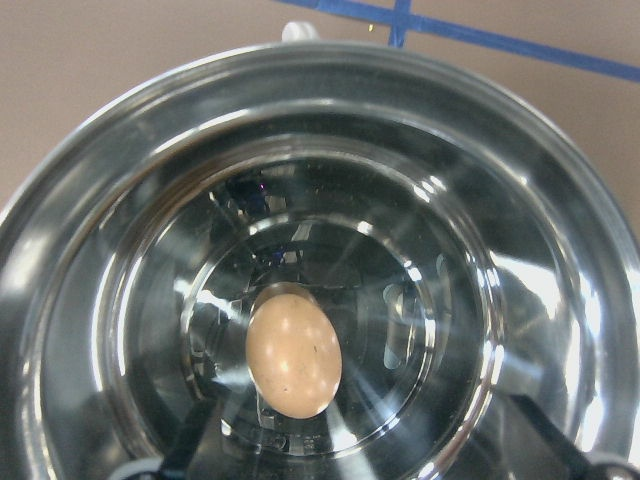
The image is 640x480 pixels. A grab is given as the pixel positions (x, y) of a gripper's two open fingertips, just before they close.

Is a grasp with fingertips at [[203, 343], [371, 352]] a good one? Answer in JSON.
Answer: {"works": true}

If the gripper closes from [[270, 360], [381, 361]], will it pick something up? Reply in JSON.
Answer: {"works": false, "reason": "finger_hits_object"}

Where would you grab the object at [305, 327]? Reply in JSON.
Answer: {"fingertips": [[225, 346], [352, 343]]}

